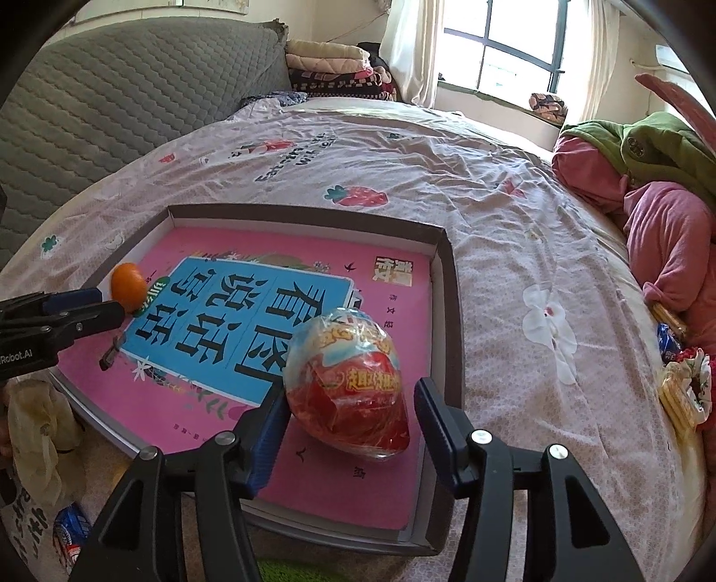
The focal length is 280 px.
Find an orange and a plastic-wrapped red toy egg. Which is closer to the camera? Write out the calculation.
Orange: at (128, 285), depth: about 15.9 cm
Plastic-wrapped red toy egg: at (341, 372), depth: about 9.8 cm
Compare the depths: 9.8 < 15.9
Answer: plastic-wrapped red toy egg
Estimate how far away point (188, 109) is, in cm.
65.5
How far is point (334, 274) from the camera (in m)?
0.21
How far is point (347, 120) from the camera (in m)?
0.60
